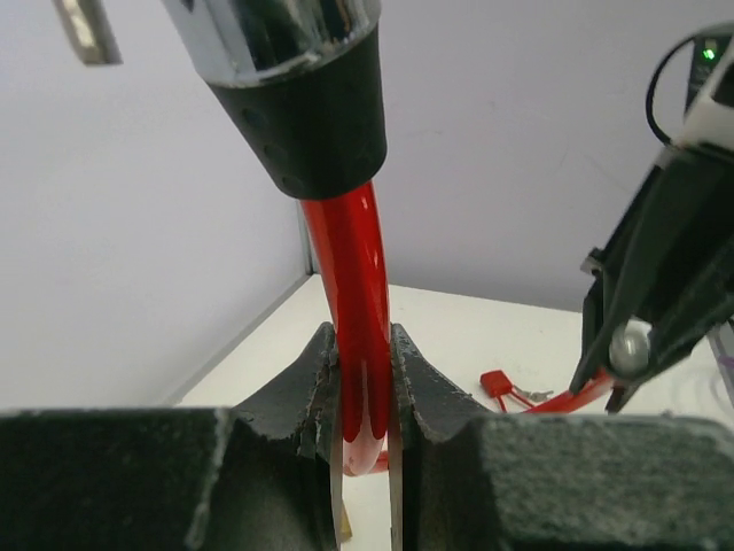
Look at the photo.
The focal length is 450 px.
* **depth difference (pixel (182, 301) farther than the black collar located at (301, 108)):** 601 millimetres
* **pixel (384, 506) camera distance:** 476 millimetres
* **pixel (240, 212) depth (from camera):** 763 millimetres
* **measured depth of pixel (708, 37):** 245 millimetres
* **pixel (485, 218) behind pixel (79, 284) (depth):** 288 millimetres
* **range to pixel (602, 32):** 616 millimetres
